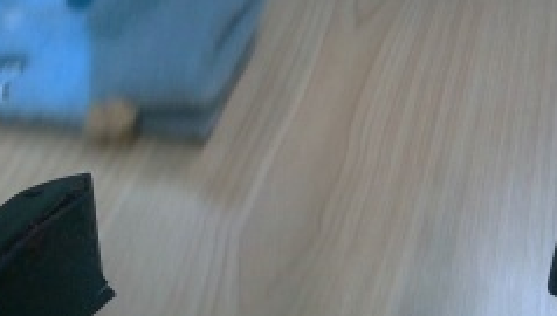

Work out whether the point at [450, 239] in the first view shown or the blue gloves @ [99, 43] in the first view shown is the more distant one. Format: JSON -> {"estimate": "blue gloves @ [99, 43] in the first view shown"}
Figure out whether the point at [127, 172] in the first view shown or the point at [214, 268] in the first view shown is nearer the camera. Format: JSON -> {"estimate": "point at [214, 268] in the first view shown"}
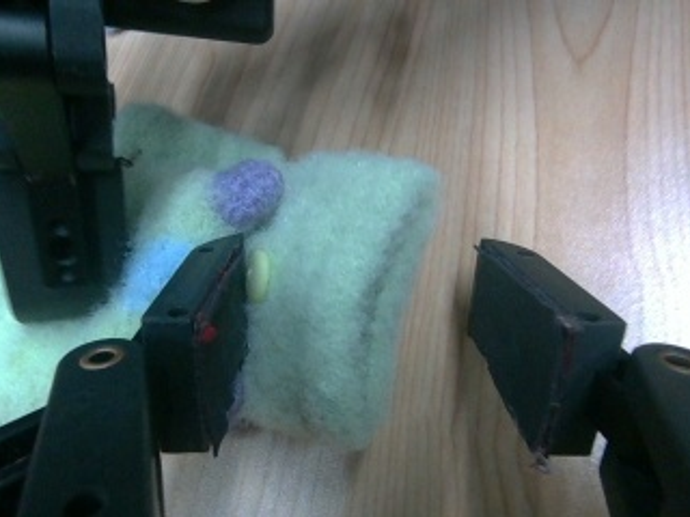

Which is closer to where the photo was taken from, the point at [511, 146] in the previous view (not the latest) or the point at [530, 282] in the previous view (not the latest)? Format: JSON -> {"estimate": "point at [530, 282] in the previous view (not the latest)"}
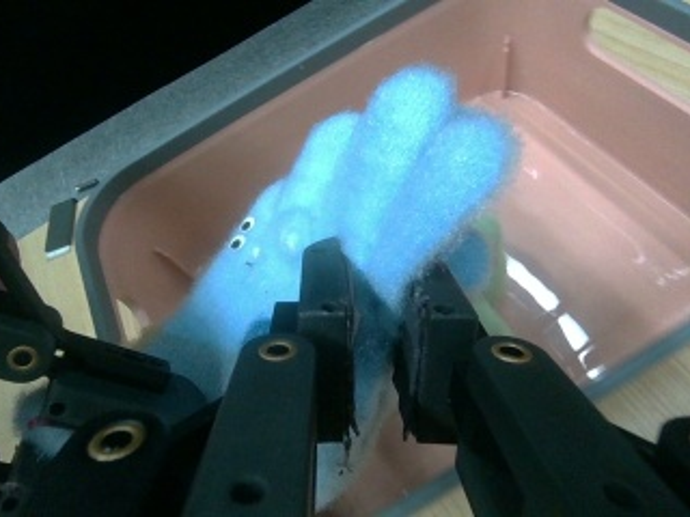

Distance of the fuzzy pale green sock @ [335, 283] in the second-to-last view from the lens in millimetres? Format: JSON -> {"estimate_mm": 88}
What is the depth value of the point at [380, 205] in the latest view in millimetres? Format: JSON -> {"estimate_mm": 83}
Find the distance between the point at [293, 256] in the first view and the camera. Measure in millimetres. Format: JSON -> {"estimate_mm": 152}
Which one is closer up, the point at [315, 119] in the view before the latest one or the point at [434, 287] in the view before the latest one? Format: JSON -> {"estimate": "point at [434, 287] in the view before the latest one"}
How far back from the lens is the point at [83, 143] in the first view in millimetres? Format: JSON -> {"estimate_mm": 183}
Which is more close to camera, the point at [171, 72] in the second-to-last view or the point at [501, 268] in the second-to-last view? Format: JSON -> {"estimate": "point at [501, 268] in the second-to-last view"}
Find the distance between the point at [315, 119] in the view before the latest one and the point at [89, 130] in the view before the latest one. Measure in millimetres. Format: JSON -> {"estimate_mm": 92}
